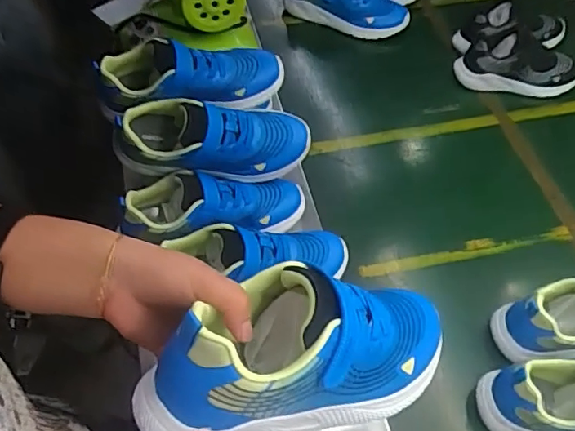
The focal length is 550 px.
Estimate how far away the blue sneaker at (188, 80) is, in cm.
73.3
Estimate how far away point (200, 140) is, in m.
0.66
